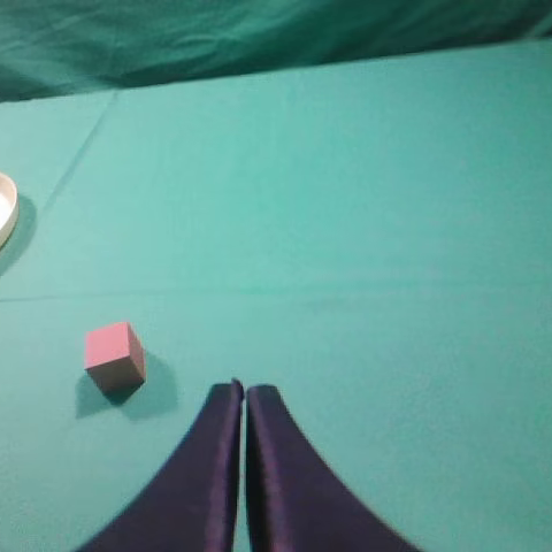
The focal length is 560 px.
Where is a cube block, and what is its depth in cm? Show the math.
Position in the image: (115, 357)
Edges: (103, 327), (127, 398)
Span in pixels = sqrt((127 - 103)**2 + (398 - 327)**2) = 75 px
Actual span ~ 4.9 cm
Distance from the camera = focal length * actual span / span in pixels = 560 * 4.9 / 75 = 36.6 cm
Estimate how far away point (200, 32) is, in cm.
69.6
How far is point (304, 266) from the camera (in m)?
0.420
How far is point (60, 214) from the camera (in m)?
0.549
